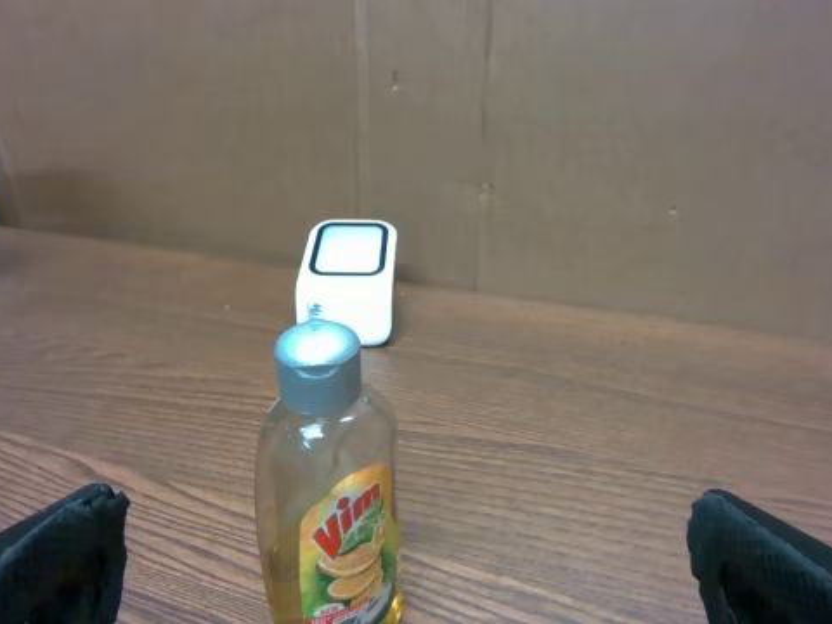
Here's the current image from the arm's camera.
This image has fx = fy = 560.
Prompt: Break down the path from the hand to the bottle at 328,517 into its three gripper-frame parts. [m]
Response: 0.037 left, 0.093 down and 0.093 forward

